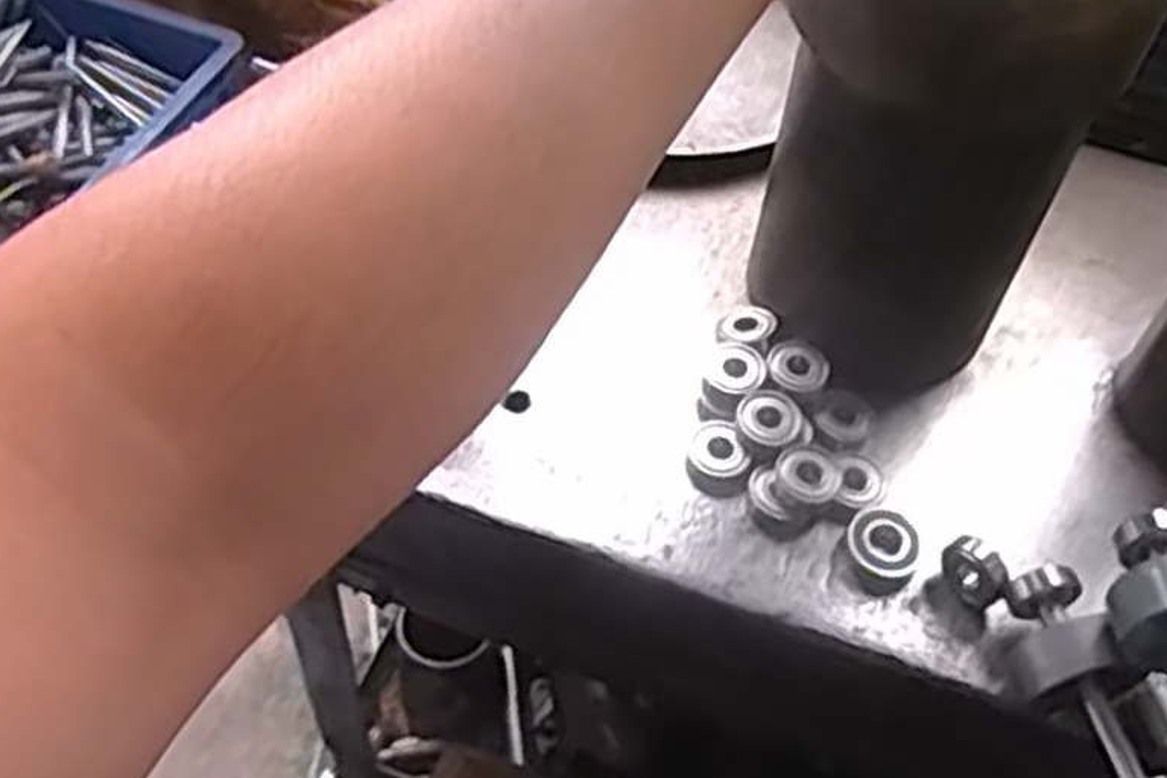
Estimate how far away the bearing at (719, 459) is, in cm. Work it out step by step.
Opposite edges: (719, 421), (719, 498)
Real span ≈ 3.6 cm
Span in the image = 498 - 421 = 77 px
Focal length ≈ 1180 px
Depth = focal length * real span / span in the image = 1180 * 3.6 / 77 = 55.2 cm
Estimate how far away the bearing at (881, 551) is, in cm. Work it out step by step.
Opposite edges: (881, 507), (881, 596)
Real span ≈ 4.0 cm
Span in the image = 596 - 507 = 89 px
Depth = focal length * real span / span in the image = 1180 * 4.0 / 89 = 53.0 cm
